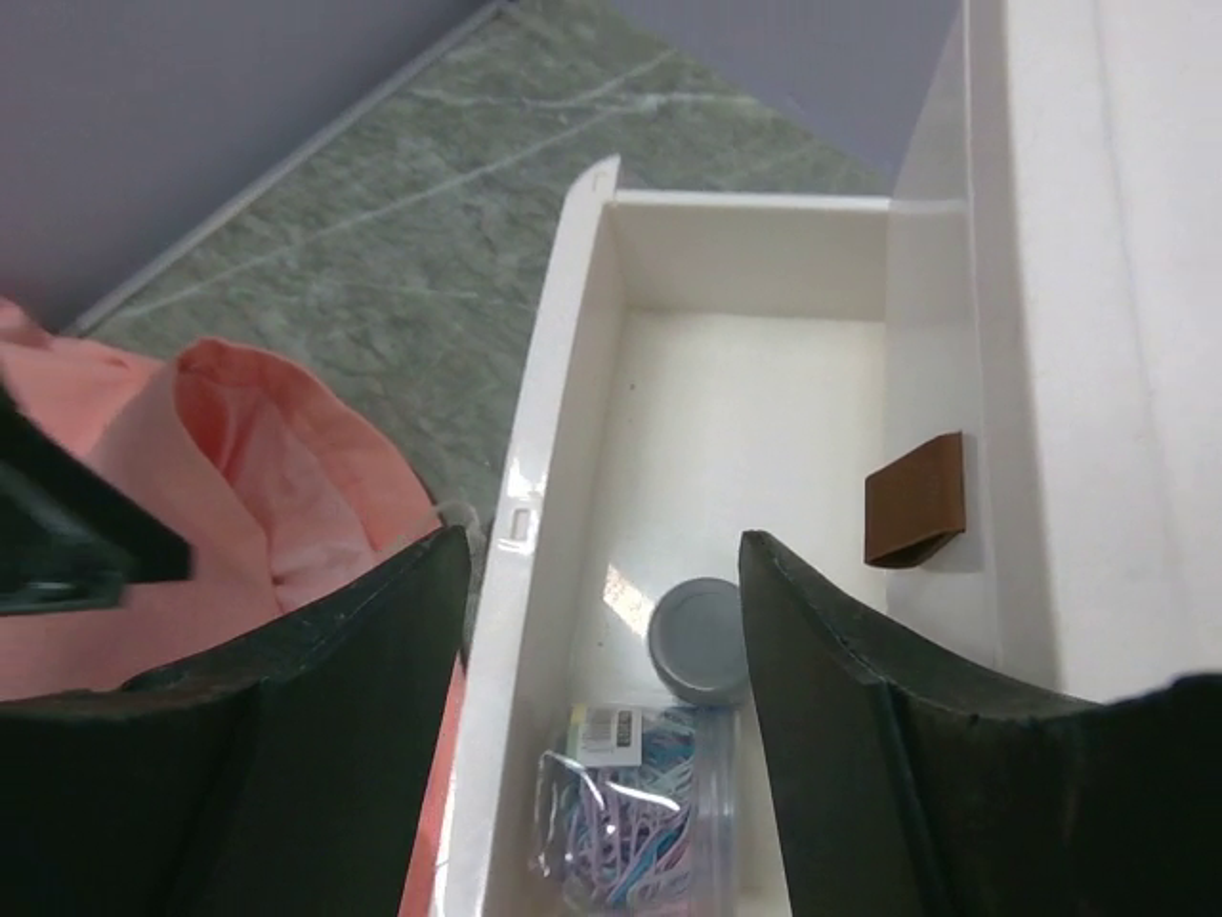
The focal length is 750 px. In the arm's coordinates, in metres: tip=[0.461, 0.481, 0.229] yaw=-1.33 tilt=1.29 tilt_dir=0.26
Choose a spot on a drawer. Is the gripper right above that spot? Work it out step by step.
Drawer: at (764, 409)
Going straight down, the gripper lands at: (645, 650)
Offset right in the image ≈ 0.048 m
Offset up in the image ≈ 0.091 m
Image right, in the arm's axes = (cos(yaw), sin(yaw)) = (cos(-1.33), sin(-1.33)) = (0.238, -0.971)
Image up, in the arm's axes = (-sin(yaw), cos(yaw)) = (0.971, 0.238)
Move = offset right × image right + offset up × image up = 0.048 × (0.238, -0.971) + 0.091 × (0.971, 0.238) = (0.100, -0.025) m
New position = tip + move = (0.461, 0.481) + (0.100, -0.025) = (0.561, 0.456) m
Distance to move = √(0.100² + (-0.025)²) = 0.103 m
Lined up (within 0.02 m)? 0.103 ≥ 0.02, so no
